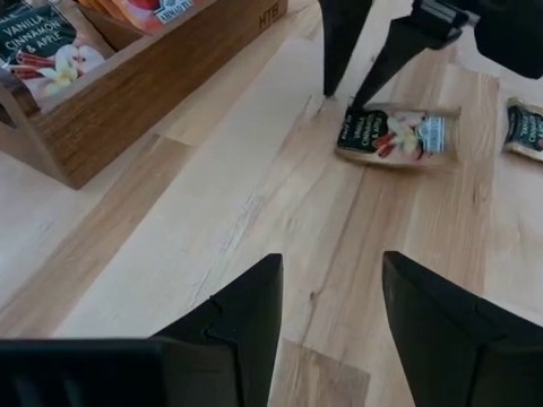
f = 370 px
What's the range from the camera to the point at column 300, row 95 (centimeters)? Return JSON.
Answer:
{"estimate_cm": 26.1}
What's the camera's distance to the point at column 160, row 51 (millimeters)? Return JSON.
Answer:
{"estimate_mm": 217}
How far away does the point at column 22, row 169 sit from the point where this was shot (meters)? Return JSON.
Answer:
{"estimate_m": 0.213}
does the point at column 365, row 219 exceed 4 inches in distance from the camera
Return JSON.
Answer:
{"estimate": true}
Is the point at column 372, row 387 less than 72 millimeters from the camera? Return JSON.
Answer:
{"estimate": false}
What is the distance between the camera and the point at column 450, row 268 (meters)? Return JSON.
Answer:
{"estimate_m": 0.183}
